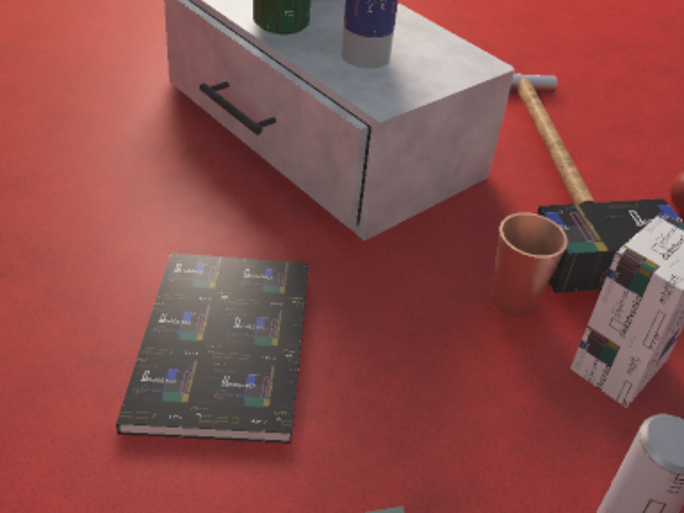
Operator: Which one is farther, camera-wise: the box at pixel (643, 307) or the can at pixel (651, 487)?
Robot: the box
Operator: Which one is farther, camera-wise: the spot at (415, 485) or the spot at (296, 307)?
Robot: the spot at (296, 307)
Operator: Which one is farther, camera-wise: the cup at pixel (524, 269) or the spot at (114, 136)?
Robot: the spot at (114, 136)
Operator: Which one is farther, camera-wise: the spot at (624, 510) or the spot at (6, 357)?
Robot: the spot at (6, 357)
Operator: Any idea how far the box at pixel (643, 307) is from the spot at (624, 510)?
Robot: 181 millimetres
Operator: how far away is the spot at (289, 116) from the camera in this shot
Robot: 918 millimetres
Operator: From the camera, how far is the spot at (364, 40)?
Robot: 871 millimetres
